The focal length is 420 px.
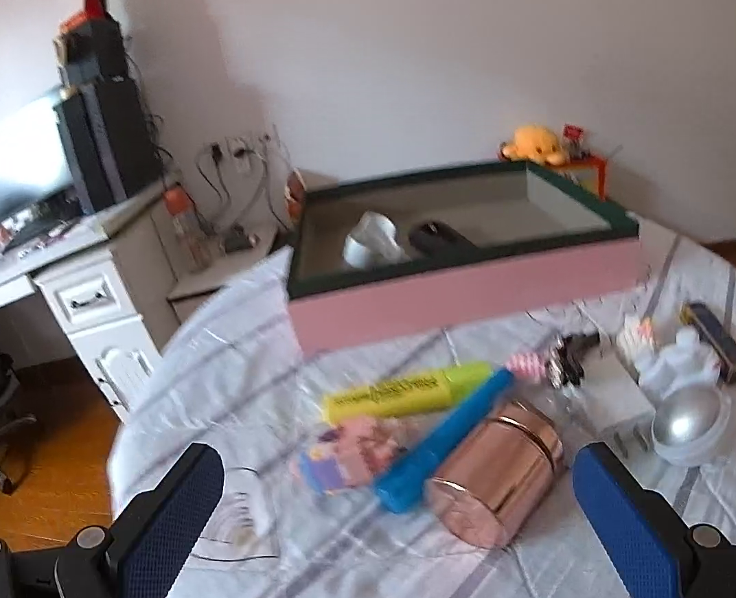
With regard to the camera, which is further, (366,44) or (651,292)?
(366,44)

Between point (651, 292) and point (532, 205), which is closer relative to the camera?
point (651, 292)

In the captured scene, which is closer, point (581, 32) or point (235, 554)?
point (235, 554)

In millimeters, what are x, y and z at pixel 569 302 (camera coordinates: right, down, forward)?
(156, 1, 302)

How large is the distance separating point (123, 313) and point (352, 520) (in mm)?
1006

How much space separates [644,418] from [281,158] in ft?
4.368

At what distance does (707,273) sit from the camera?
29.3cm

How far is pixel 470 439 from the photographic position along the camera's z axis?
0.170 metres

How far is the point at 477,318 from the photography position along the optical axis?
303mm

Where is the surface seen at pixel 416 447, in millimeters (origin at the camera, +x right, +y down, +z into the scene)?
(23, 70, 192)

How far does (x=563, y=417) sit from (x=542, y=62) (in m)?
1.413

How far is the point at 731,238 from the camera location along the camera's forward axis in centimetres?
153.5

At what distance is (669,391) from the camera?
0.176m

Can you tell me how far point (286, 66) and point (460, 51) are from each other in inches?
21.84

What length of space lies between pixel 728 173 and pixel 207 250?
86.52 inches

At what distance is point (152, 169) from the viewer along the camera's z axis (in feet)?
3.916

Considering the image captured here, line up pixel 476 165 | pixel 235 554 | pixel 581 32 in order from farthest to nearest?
1. pixel 581 32
2. pixel 476 165
3. pixel 235 554

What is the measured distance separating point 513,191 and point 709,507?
425 mm

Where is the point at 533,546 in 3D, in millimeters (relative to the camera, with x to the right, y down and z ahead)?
(71, 107, 150)

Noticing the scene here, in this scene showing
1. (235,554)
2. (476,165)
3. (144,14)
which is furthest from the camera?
(144,14)

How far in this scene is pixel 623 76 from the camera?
3.941ft

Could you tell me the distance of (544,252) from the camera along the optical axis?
281mm

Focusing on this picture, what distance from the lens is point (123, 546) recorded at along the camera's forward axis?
0.061m
